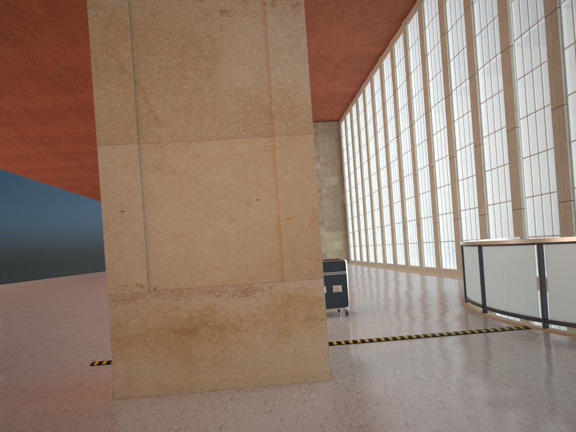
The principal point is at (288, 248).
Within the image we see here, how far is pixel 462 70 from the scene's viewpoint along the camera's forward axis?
26.5 meters

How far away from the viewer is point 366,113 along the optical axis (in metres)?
47.6

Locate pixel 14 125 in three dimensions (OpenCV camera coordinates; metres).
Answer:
(-29.49, -13.27, 53.74)

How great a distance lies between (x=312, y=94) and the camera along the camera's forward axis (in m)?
50.3

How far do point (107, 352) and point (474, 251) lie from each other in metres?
9.00

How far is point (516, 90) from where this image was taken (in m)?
21.4

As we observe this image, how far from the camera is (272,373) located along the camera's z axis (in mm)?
7038

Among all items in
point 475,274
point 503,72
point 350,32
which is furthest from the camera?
point 350,32

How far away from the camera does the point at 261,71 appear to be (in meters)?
7.09

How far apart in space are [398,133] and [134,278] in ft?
112

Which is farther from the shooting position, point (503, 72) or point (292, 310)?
point (503, 72)

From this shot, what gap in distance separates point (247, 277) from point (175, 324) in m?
1.19

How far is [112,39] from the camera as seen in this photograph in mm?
6922

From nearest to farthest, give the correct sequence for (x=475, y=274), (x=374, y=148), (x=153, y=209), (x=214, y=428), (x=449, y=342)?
(x=214, y=428), (x=153, y=209), (x=449, y=342), (x=475, y=274), (x=374, y=148)

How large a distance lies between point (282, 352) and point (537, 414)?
10.7ft

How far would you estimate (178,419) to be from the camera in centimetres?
586

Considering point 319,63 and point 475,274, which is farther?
point 319,63

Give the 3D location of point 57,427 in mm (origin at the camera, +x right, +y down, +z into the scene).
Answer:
(-2712, 2109, 5860)

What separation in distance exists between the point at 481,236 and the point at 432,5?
48.5 ft

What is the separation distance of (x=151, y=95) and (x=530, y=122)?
719 inches

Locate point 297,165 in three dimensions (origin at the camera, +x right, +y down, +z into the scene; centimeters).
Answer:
(14, -119, 708)

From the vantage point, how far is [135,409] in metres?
6.37

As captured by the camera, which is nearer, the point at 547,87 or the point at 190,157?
the point at 190,157
